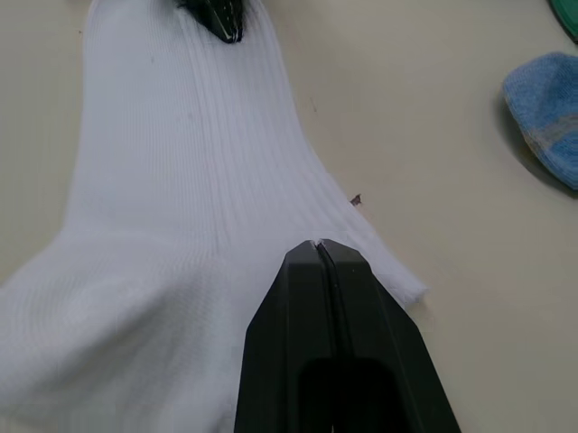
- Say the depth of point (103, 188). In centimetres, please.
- Somewhere near 11.1 cm.
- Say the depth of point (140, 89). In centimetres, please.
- Somewhere near 13.6 cm.
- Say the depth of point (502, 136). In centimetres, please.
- Somewhere near 16.3 cm.
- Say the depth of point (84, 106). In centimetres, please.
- Somewhere near 13.1 cm.
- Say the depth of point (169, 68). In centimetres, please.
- Somewhere near 14.3 cm.
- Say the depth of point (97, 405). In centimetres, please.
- Somewhere near 7.6 cm.
